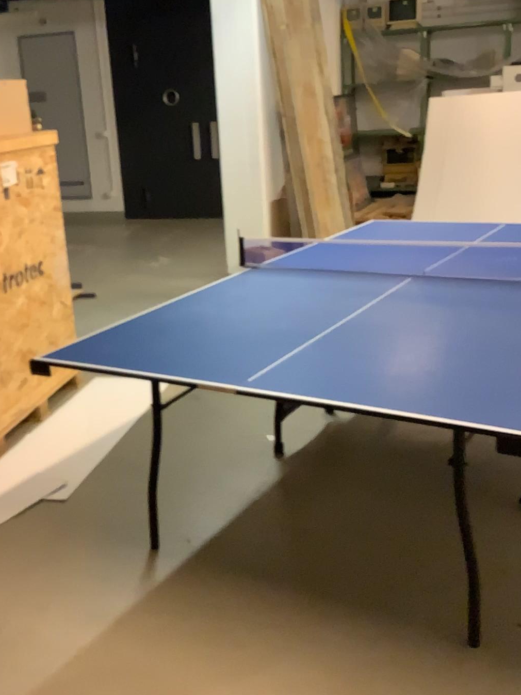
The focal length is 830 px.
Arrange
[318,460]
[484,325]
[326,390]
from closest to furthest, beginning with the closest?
[326,390], [484,325], [318,460]

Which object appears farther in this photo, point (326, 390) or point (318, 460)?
point (318, 460)

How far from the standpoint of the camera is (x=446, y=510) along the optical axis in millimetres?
3048

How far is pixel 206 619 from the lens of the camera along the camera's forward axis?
8.19 ft

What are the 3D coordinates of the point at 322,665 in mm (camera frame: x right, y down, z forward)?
(164, 847, 2291)

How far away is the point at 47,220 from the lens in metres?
4.11

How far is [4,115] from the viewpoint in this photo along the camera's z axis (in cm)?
382

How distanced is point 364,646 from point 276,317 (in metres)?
1.05

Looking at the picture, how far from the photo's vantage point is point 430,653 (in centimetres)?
232

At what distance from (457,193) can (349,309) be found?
8.05 feet

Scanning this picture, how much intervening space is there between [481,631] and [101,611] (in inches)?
43.5

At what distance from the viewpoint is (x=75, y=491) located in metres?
3.34

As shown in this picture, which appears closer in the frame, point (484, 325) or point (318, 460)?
point (484, 325)

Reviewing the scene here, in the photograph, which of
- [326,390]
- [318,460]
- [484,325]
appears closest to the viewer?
[326,390]

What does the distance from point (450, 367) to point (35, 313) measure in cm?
241

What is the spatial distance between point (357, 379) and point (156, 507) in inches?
49.1

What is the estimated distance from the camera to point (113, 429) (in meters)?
3.88

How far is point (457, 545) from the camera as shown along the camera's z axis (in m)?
2.72

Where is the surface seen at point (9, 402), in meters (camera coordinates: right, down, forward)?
(-1.17, 0.26, 3.85)

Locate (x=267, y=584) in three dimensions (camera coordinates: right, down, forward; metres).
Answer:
(0.02, 0.74, 2.65)

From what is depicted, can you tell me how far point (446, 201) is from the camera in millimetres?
4993

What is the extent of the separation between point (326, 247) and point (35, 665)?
211 centimetres
